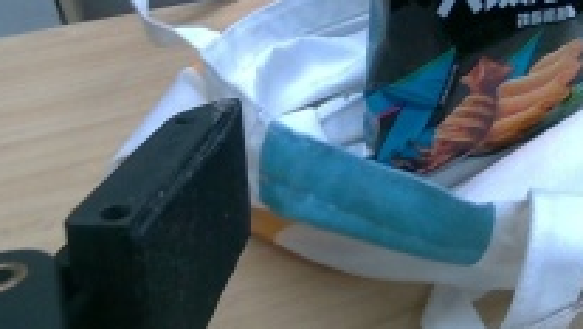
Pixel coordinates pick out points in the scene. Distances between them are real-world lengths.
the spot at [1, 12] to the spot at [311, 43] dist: 48 inches
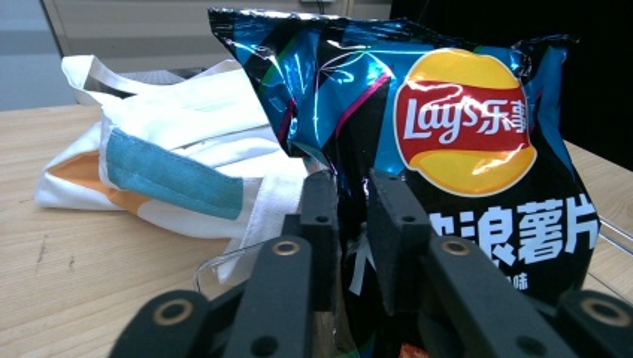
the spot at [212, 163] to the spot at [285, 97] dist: 9 inches
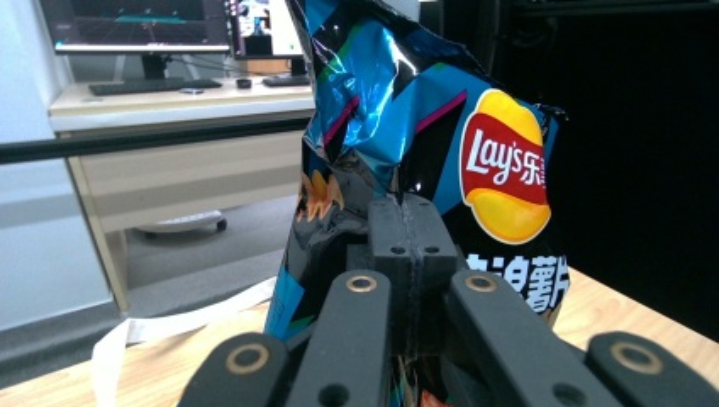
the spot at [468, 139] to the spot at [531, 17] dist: 60 inches
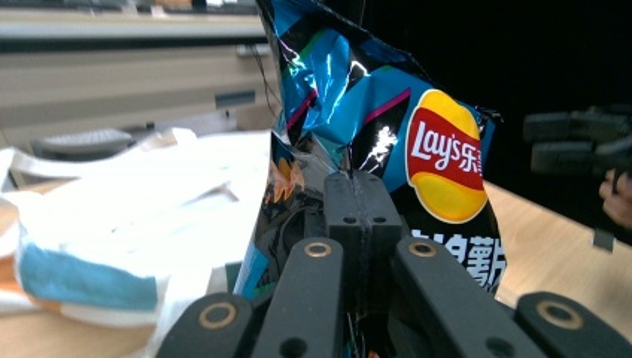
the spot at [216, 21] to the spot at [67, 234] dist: 48 inches
